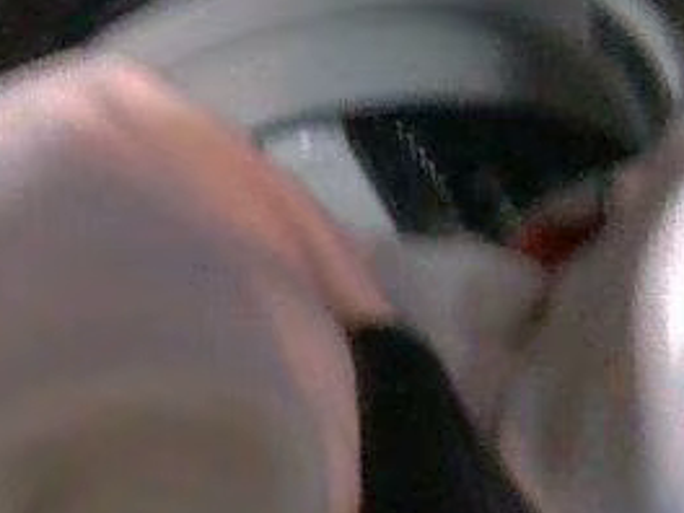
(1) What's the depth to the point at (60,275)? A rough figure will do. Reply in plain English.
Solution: The point at (60,275) lies at roughly 7 centimetres from the camera.
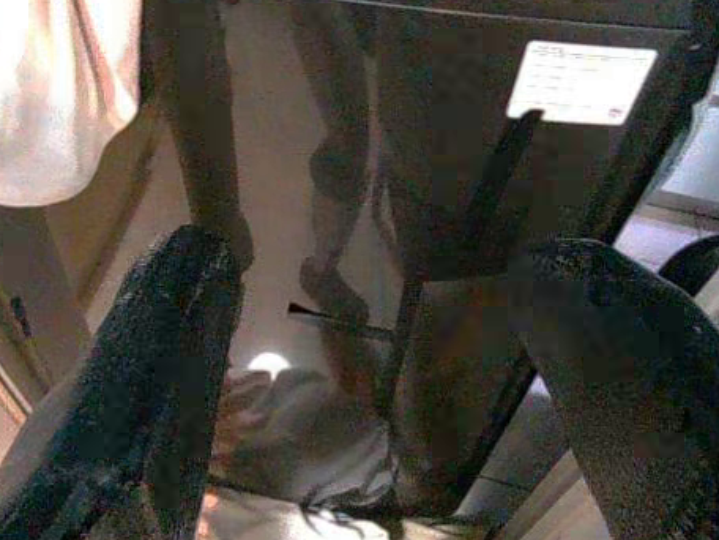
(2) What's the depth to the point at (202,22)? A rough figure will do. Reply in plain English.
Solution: The point at (202,22) lies at roughly 34 centimetres from the camera.
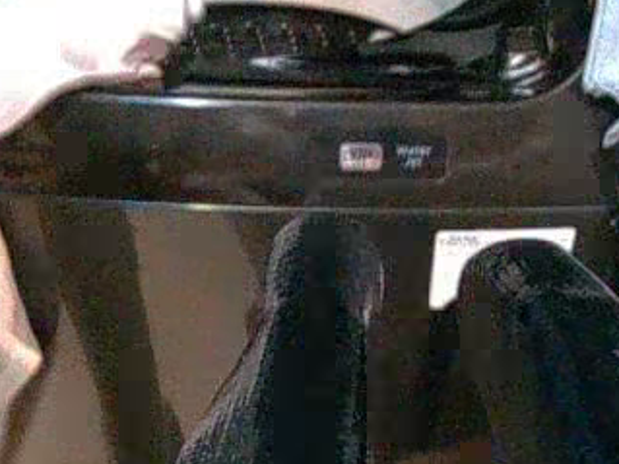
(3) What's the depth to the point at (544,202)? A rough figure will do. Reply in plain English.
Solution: The point at (544,202) lies at roughly 35 centimetres from the camera.
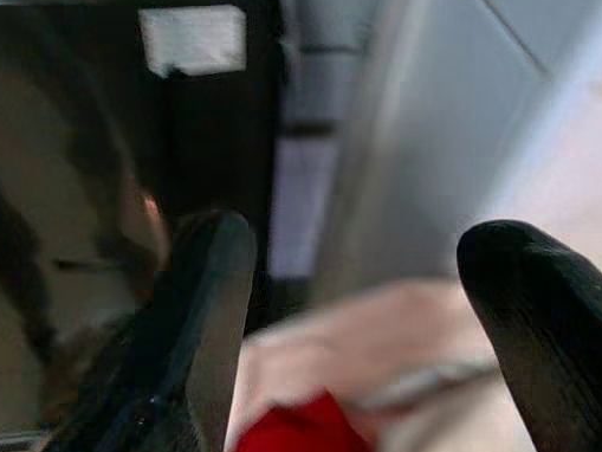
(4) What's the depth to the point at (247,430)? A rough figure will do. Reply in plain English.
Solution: The point at (247,430) lies at roughly 26 centimetres from the camera.
